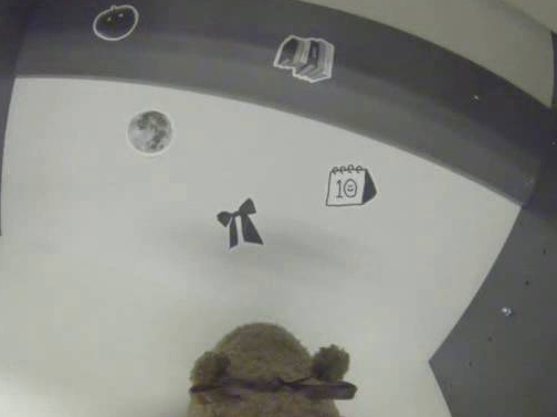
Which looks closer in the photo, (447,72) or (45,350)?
(45,350)

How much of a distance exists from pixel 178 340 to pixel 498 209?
0.312m

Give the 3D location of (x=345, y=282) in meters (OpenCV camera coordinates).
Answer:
(0.061, 0.073, 0.308)

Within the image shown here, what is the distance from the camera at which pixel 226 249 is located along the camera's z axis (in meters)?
0.307

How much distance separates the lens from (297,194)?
0.959ft

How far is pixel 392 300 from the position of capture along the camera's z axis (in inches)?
12.16

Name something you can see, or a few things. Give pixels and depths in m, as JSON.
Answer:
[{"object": "stuffed animal", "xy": [272, 396], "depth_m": 0.127}]

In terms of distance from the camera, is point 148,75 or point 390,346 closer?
point 148,75

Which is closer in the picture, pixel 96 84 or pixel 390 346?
pixel 96 84

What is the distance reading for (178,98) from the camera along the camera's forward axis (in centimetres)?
27.7

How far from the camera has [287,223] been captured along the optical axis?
299mm

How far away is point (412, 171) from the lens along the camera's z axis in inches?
11.08

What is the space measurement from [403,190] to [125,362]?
0.265 metres

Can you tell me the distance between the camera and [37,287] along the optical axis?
253 millimetres

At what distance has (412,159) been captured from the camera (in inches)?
11.00

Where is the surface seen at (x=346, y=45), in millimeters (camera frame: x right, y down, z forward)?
(62, -156, 260)

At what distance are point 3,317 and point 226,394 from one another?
0.203 m

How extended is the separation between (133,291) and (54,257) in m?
0.103
